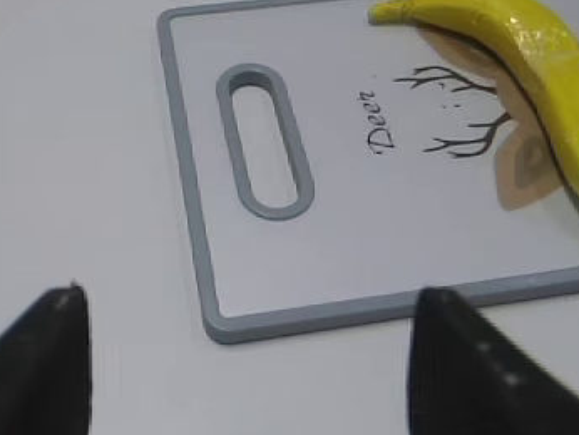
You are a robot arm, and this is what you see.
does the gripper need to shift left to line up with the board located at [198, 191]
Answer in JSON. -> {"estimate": true}
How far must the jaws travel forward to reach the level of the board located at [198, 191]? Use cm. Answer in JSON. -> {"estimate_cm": 28}
